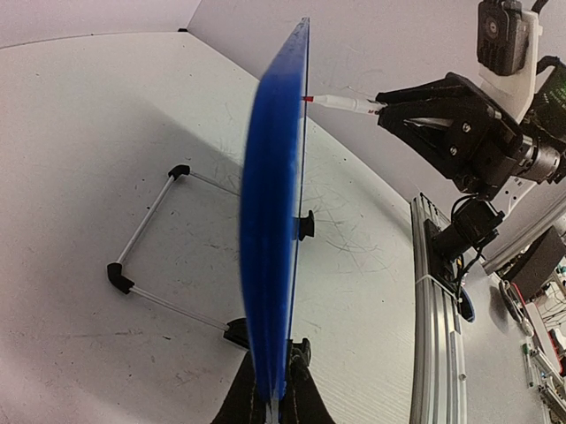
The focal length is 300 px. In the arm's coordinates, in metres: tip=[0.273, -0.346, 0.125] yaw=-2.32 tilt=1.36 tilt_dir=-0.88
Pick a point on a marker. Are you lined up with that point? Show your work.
Marker: at (334, 102)
Spot straight below the gripper: (179, 409)
Offset right in the picture ≈ 0.015 m
Offset up in the picture ≈ 0.148 m
Picture right, in the arm's axes = (cos(yaw), sin(yaw)) = (cos(-2.32), sin(-2.32)) = (-0.681, -0.732)
Picture up, in the arm's axes = (-sin(yaw), cos(yaw)) = (0.732, -0.681)
Move = offset right · picture right + offset up · picture up = 0.015 · (-0.681, -0.732) + 0.148 · (0.732, -0.681) = (0.098, -0.112) m
Target = tip + move = (0.273, -0.346) + (0.098, -0.112) = (0.371, -0.458) m
Distance to move = √(0.098² + (-0.112)²) = 0.149 m
Lined up (within 0.02 m)? 0.149 ≥ 0.02, so no
